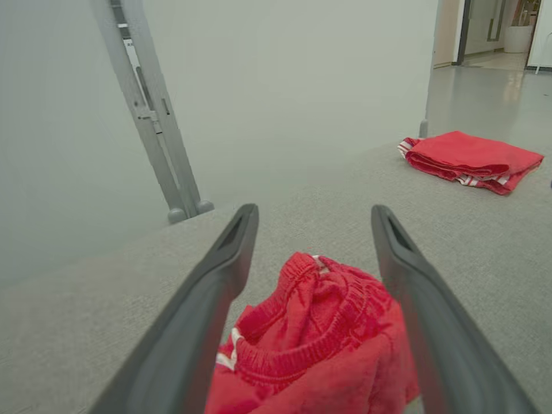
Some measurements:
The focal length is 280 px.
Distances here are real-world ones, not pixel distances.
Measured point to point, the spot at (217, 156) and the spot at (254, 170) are 11.8 centimeters apart.
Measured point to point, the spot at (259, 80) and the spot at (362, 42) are 36.5 centimeters apart.
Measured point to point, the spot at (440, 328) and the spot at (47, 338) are 35.3 centimeters apart.
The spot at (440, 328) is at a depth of 6.2 centimeters.
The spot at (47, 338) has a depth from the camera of 28.5 centimeters.
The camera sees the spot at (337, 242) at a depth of 33.1 centimeters.
